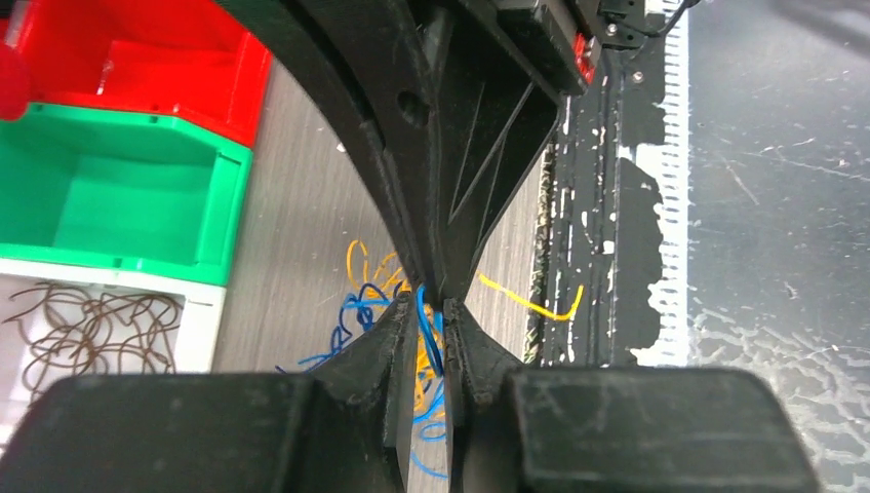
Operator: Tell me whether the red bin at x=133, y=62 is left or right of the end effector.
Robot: Left.
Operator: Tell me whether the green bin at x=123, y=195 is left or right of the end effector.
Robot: Left.
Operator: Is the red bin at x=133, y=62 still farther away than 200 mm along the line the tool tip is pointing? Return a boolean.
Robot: True
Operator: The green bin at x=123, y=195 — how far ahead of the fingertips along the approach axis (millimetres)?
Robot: Roughly 213 mm.
